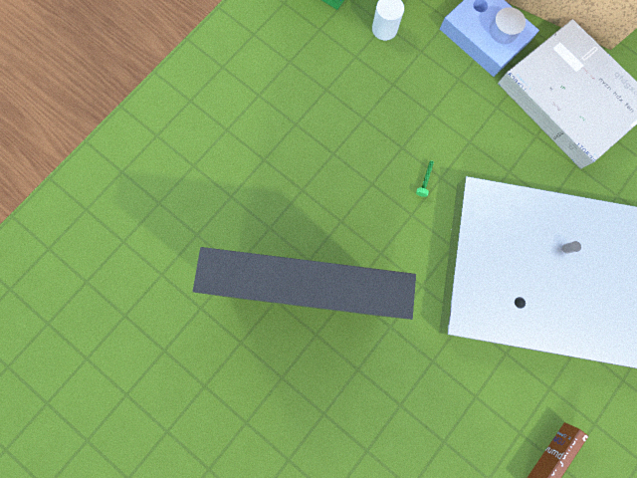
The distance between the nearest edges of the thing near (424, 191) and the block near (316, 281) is 81 mm.
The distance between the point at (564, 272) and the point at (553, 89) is 153 mm.
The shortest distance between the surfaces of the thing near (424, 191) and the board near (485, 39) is 100 mm.
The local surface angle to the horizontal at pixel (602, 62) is 0°.
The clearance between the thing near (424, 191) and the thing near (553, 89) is 95 mm.
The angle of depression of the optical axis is 80°.
